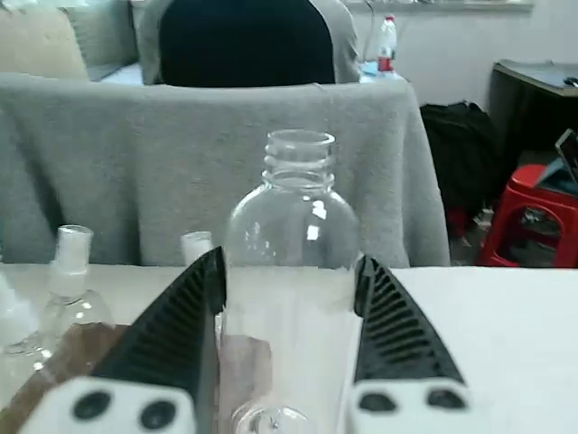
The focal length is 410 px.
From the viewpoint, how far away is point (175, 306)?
4.09 inches

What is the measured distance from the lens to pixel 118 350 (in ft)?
0.28

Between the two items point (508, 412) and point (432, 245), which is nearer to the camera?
point (508, 412)

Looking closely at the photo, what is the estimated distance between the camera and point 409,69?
1.94 meters

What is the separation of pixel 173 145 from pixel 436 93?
1853 mm

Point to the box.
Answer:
(68,357)

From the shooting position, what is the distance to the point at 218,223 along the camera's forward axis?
41.6 centimetres

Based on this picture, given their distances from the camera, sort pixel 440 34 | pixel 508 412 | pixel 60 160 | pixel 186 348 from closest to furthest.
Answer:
pixel 186 348
pixel 508 412
pixel 60 160
pixel 440 34

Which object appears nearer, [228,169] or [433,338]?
[433,338]

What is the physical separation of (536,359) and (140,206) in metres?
0.40

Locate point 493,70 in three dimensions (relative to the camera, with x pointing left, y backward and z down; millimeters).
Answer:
(-917, -1919, -691)

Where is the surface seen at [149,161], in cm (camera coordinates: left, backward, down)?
(14.5, -39.7, -5.4)

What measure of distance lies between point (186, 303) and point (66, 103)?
37.0 centimetres

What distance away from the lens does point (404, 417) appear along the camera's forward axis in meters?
0.07

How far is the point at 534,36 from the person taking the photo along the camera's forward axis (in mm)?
1866

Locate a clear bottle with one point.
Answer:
(292, 230)

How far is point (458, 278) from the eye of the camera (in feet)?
1.60

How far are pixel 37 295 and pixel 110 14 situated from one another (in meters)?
1.39

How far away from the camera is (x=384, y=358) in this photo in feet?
0.30
